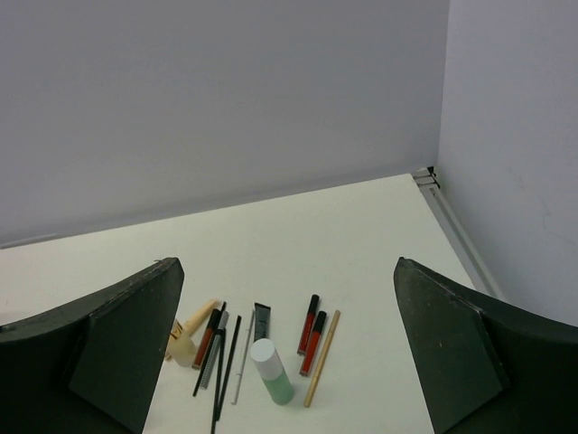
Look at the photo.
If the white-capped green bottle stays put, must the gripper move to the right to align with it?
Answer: no
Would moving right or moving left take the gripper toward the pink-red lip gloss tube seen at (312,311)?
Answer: right
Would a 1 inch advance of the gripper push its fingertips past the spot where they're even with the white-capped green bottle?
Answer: no
